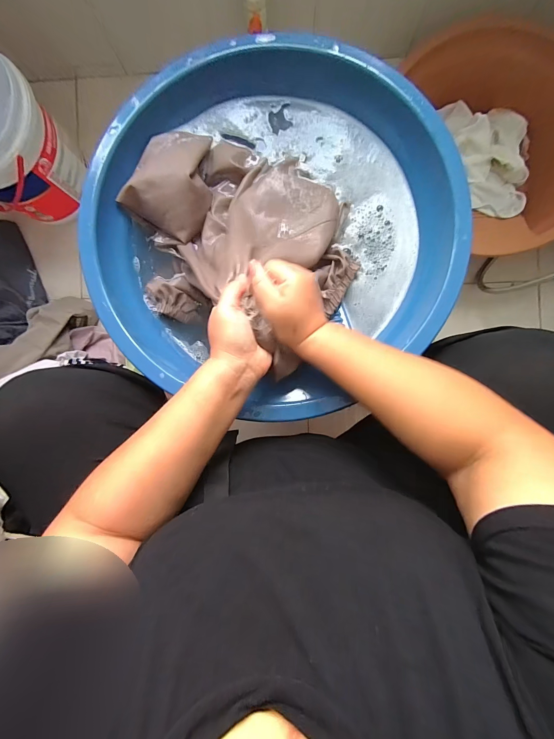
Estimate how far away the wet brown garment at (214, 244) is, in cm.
38.6
